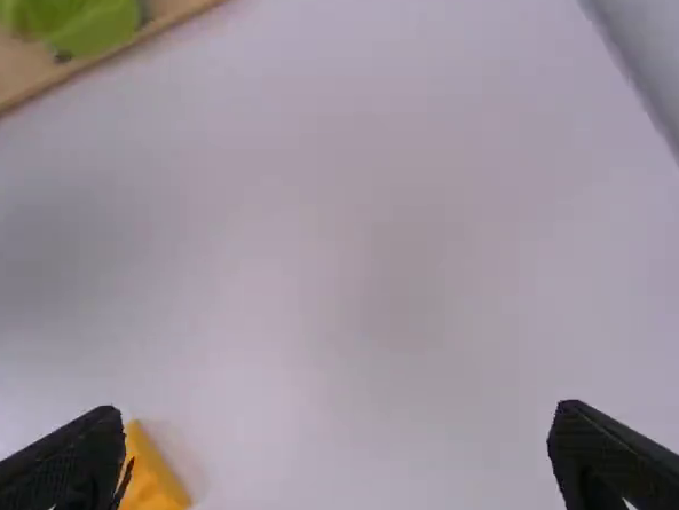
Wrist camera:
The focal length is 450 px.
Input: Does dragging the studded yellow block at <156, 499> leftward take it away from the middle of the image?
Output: Yes
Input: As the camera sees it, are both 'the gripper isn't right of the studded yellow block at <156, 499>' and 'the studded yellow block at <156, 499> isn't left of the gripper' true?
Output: No
